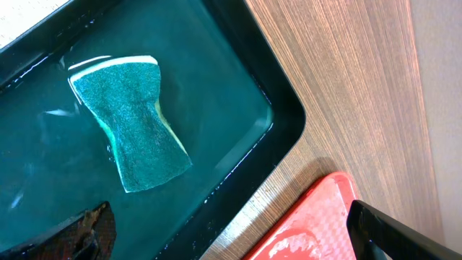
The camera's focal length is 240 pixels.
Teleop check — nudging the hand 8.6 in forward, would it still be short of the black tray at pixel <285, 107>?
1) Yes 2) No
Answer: 2
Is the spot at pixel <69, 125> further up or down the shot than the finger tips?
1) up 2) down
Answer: 1
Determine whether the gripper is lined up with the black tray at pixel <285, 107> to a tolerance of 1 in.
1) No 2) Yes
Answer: 1
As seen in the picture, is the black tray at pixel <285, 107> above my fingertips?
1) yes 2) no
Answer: 1
